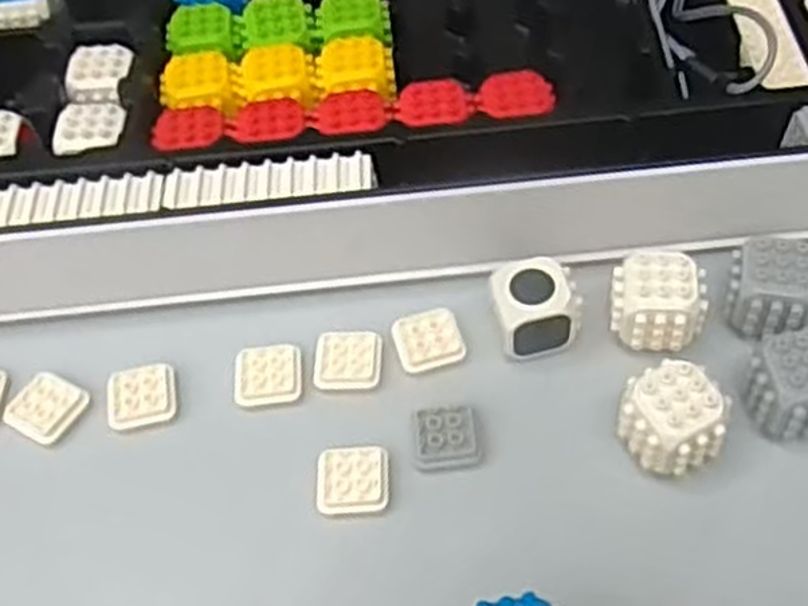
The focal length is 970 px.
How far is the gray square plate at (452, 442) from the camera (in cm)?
39.0
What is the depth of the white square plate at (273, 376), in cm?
41.2
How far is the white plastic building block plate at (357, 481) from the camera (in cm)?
38.2
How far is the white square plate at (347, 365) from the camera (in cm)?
41.4
